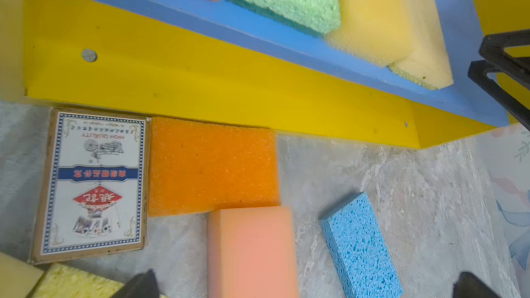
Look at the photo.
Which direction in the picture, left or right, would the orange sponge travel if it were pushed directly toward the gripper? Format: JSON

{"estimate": "right"}

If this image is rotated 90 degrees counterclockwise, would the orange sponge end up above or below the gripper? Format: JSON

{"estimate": "below"}

